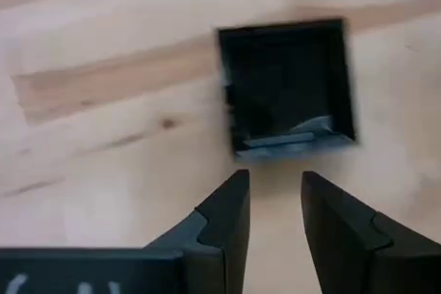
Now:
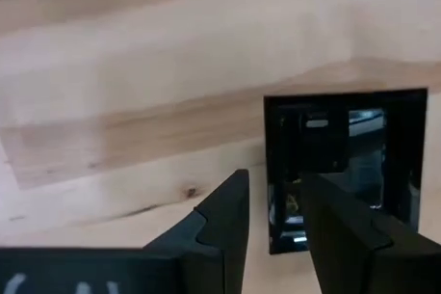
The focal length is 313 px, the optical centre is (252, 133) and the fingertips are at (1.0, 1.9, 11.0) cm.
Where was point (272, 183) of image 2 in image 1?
[232, 112]
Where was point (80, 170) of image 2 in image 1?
[76, 107]
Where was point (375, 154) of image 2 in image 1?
[315, 80]
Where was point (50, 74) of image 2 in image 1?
[54, 32]
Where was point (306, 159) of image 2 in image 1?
[257, 86]
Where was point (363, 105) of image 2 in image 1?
[298, 33]
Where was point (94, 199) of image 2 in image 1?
[88, 132]
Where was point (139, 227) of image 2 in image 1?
[129, 156]
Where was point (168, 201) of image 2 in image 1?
[149, 132]
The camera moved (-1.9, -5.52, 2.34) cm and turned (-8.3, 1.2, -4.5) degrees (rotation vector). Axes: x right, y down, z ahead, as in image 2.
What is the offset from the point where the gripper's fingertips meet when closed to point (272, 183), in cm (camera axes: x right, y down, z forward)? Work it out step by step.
Match in image 1: (232, 112)
Lens distortion: small
Corrected for the turn = (232, 112) rotated by (8.3, -1.2, 4.5) degrees = (228, 64)
Shift in y = 64 - 183 = -119 px
Pixels from centre = 64 - 133 = -69 px
Depth = (focal length × move down - pixels from centre × move ahead) / shift = (313 × (-5.52) - (-69) × 2.34) / (-119) = (-1727.76 - (-161.46)) / (-119) = -1566.3 / (-119) = 13.2 cm
Right of the camera = (x - centre x) × depth / focal length = (272 - 252) × 13.2 / 313 = 0.8 cm
Down from the camera = (y - centre y) × depth / focal length = (183 - 133) × 13.2 / 313 = 2.1 cm
From the fingertips = (right, down, depth) - fingertips = (0.8, 2.1, 13.2) - (1.0, 1.9, 11.0) = (-0.2, 0.2, 2.2) cm
Between the fingers? no
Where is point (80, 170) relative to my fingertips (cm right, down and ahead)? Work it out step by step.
Match in image 1: (76, 107)
Lens distortion: small
Corrected for the turn = (76, 107) rotated by (8.3, -1.2, 4.5) degrees = (67, 45)
Shift in y = 45 - 170 = -125 px
Pixels from centre = 45 - 133 = -88 px
Depth = (focal length × move down - pixels from centre × move ahead) / shift = (313 × (-5.52) - (-88) × 2.34) / (-125) = (-1727.76 - (-205.92)) / (-125) = -1521.84 / (-125) = 12.2 cm
Right of the camera = (x - centre x) × depth / focal length = (80 - 252) × 12.2 / 313 = -6.7 cm
Down from the camera = (y - centre y) × depth / focal length = (170 - 133) × 12.2 / 313 = 1.4 cm
From the fingertips = (right, down, depth) - fingertips = (-6.7, 1.4, 12.2) - (1.0, 1.9, 11.0) = (-7.7, -0.5, 1.2) cm
Between the fingers? no
